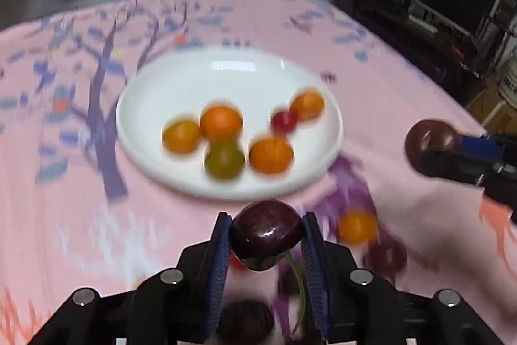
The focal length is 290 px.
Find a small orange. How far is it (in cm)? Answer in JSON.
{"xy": [270, 155], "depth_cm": 27.3}
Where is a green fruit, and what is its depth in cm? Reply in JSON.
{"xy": [225, 159], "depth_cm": 25.9}
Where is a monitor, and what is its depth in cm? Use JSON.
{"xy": [458, 0], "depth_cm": 109.5}
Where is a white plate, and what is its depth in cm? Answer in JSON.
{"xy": [177, 84], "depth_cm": 36.6}
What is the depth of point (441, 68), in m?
0.948
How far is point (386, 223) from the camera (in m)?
0.280
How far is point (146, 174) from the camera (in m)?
0.271
